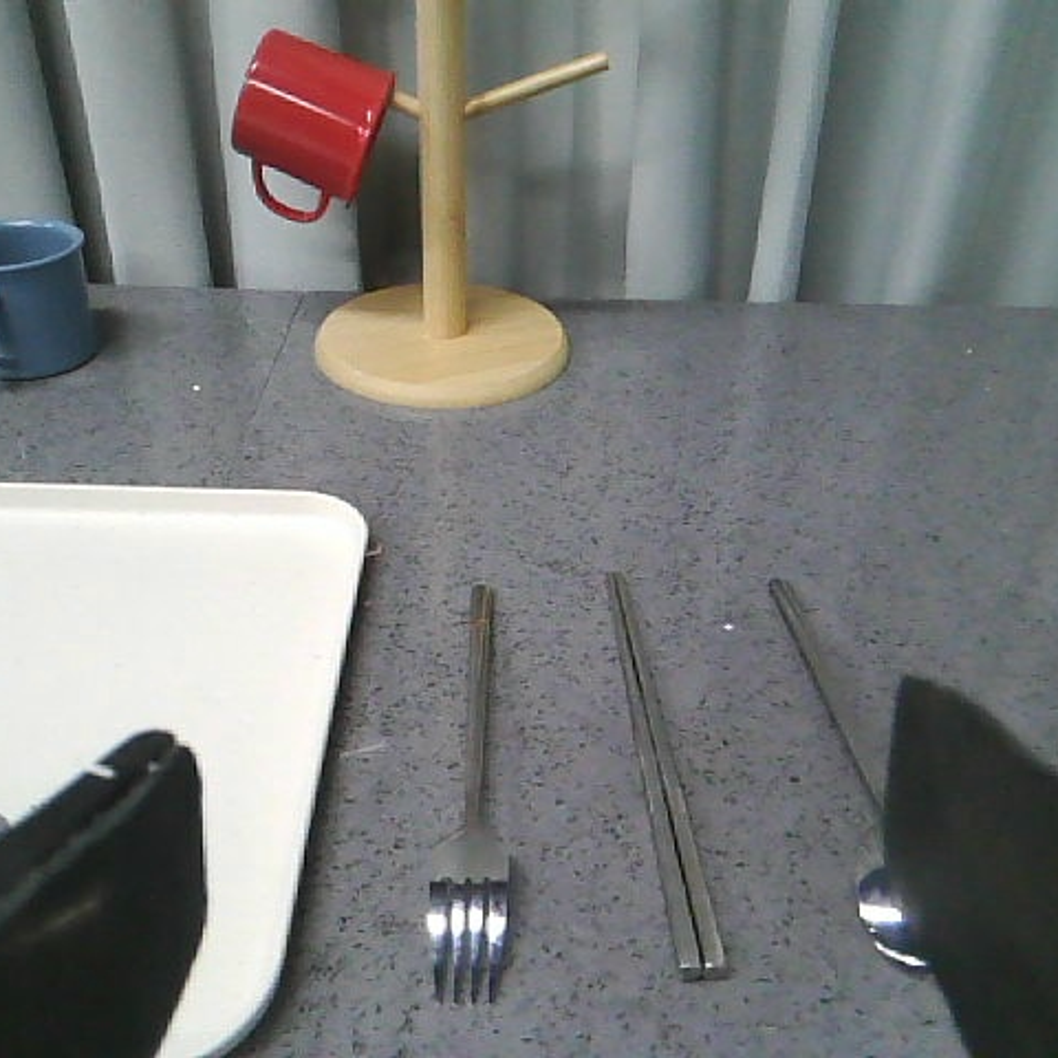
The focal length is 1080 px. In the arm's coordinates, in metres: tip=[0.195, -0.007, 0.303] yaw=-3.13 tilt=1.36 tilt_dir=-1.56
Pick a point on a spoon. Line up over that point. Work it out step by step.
Spoon: pixel (838, 713)
Where the gripper would land: below the image
Gap right in the image ≈ 0.105 m
Gap up in the image ≈ 0.218 m
Image right, in the arm's axes = (cos(yaw), sin(yaw)) = (cos(-3.13), sin(-3.13)) = (-1.000, -0.012)
Image up, in the arm's axes = (-sin(yaw), cos(yaw)) = (0.012, -1.000)
Move = gap right * image right + gap up * image up = 0.105 * (-1.000, -0.012) + 0.218 * (0.012, -1.000) = (-0.102, -0.219) m
Target = tip + move = (0.195, -0.007) + (-0.102, -0.219) = (0.093, -0.226) m
Distance to move = sqrt((-0.102)^2 + (-0.219)^2) = 0.242 m
Lined up before moving (within 0.02 m)? 0.242 >= 0.02, so no
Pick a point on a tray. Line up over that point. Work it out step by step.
Tray: pixel (78, 620)
Where the gripper would land: below the image
Gap right in the image ≈ -0.187 m
Gap up in the image ≈ 0.255 m
Image right, in the arm's axes = (cos(yaw), sin(yaw)) = (cos(-3.13), sin(-3.13)) = (-1.000, -0.012)
Image up, in the arm's axes = (-sin(yaw), cos(yaw)) = (0.012, -1.000)
Move = gap right * image right + gap up * image up = -0.187 * (-1.000, -0.012) + 0.255 * (0.012, -1.000) = (0.190, -0.253) m
Target = tip + move = (0.195, -0.007) + (0.190, -0.253) = (0.385, -0.260) m
Distance to move = sqrt(0.190^2 + (-0.253)^2) = 0.316 m
Lined up before moving (within 0.02 m)? 0.316 >= 0.02, so no
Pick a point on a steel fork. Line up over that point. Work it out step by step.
Steel fork: pixel (474, 818)
Where the gripper would land: below the image
Gap right in the image ≈ -0.027 m
Gap up in the image ≈ 0.162 m
Image right, in the arm's axes = (cos(yaw), sin(yaw)) = (cos(-3.13), sin(-3.13)) = (-1.000, -0.012)
Image up, in the arm's axes = (-sin(yaw), cos(yaw)) = (0.012, -1.000)
Move = gap right * image right + gap up * image up = -0.027 * (-1.000, -0.012) + 0.162 * (0.012, -1.000) = (0.029, -0.162) m
Target = tip + move = (0.195, -0.007) + (0.029, -0.162) = (0.224, -0.169) m
Distance to move = sqrt(0.029^2 + (-0.162)^2) = 0.165 m
Lined up before moving (within 0.02 m)? 0.165 >= 0.02, so no
